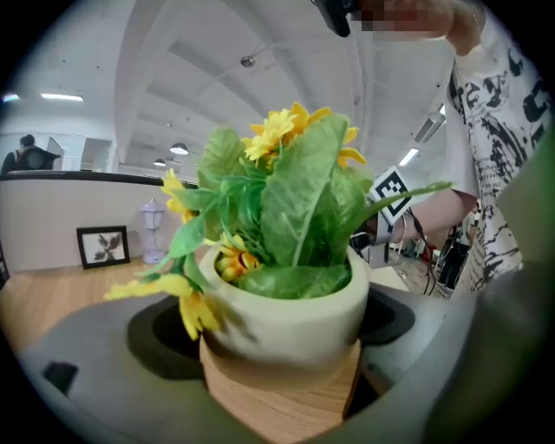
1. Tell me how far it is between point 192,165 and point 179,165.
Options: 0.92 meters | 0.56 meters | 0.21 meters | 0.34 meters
0.56 meters
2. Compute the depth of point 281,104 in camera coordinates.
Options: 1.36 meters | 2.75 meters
2.75 meters
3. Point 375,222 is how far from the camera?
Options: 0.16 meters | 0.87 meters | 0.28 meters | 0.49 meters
0.16 meters
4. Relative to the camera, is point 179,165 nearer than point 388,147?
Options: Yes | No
No
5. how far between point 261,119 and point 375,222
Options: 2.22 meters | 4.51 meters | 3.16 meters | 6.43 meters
4.51 meters
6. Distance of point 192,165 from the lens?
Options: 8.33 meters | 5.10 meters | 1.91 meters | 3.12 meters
5.10 meters
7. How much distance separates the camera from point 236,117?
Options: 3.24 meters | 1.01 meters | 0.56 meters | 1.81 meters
3.24 meters
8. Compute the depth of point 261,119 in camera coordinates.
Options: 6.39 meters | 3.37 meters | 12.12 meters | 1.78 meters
3.37 meters
